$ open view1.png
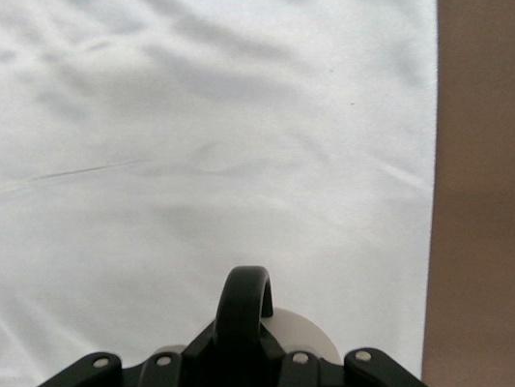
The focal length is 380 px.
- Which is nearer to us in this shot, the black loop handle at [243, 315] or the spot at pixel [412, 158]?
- the black loop handle at [243, 315]
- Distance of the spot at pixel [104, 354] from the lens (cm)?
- 10.9 centimetres
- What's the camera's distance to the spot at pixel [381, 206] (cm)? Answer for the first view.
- 25.7 centimetres
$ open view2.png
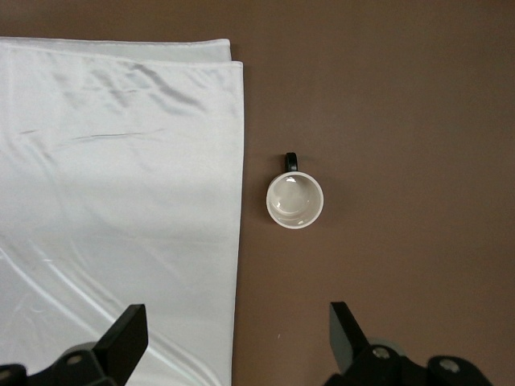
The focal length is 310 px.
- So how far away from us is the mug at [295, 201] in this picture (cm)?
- 59.7 centimetres
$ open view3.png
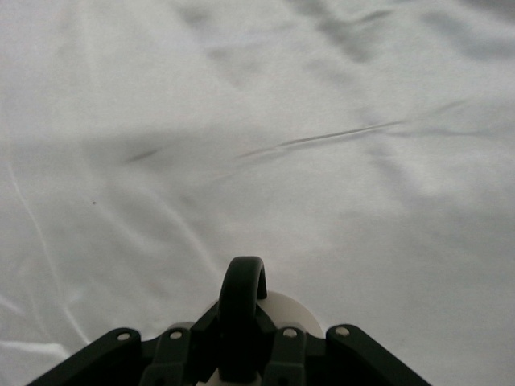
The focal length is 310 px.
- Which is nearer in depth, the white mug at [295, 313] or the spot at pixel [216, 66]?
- the white mug at [295, 313]
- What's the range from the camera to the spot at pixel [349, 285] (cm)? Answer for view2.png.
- 61.8 centimetres
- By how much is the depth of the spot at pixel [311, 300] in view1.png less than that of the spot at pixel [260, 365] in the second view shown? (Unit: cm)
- 35.2 centimetres
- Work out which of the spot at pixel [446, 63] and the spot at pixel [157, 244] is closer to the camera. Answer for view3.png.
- the spot at pixel [446, 63]
